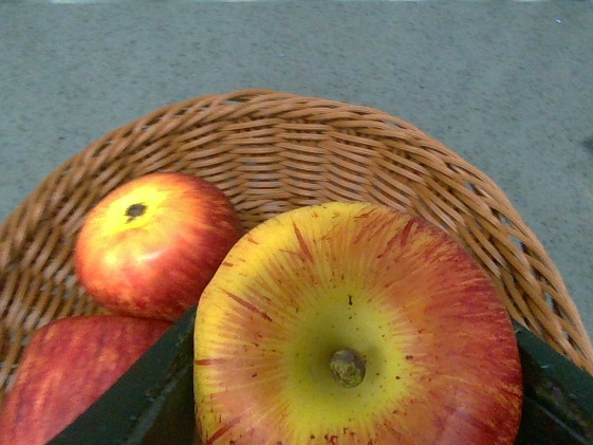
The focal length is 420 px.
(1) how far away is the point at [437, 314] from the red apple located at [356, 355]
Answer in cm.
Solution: Straight line: 1.6 cm.
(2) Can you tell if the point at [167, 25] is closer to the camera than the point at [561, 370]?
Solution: No
